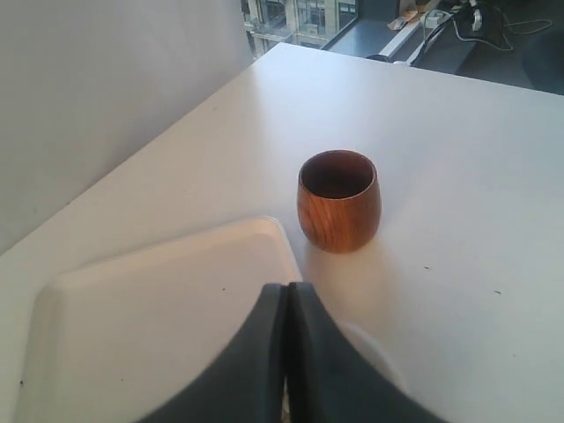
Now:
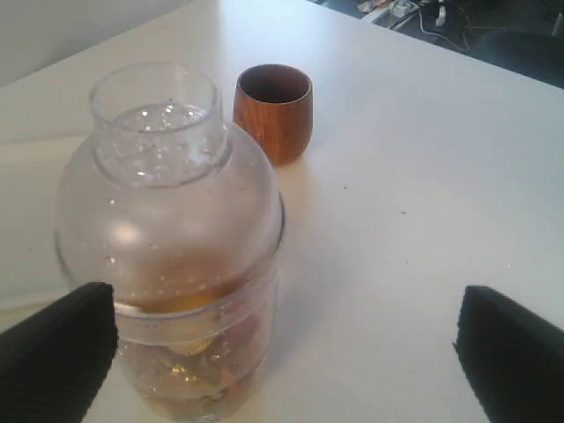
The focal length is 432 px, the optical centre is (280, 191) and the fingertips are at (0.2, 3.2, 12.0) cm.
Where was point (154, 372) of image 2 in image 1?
out of view
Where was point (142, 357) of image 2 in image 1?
out of view
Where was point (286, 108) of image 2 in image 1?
[354, 201]
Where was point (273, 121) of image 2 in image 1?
[342, 215]
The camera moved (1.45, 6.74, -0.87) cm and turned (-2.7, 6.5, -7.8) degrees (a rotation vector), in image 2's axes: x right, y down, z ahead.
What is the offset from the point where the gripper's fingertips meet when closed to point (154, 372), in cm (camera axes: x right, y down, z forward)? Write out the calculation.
In image 1: out of view, so can't triangulate
Depth by eye ≈ 23.7 cm
Right of the camera ≈ -6.8 cm
Down from the camera ≈ 9.8 cm
Offset = (right, down, depth) − fingertips = (-6.8, 9.8, 23.7) − (0.2, 3.2, 12.0) = (-7.0, 6.6, 11.7) cm
Would the fingertips close on that exact spot? no
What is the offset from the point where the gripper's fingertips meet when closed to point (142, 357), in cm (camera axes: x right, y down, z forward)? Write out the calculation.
In image 1: out of view, so can't triangulate
Depth by eye ≈ 23.3 cm
Right of the camera ≈ -7.4 cm
Down from the camera ≈ 8.8 cm
Offset = (right, down, depth) − fingertips = (-7.4, 8.8, 23.3) − (0.2, 3.2, 12.0) = (-7.6, 5.6, 11.3) cm
Would the fingertips close on that exact spot? no
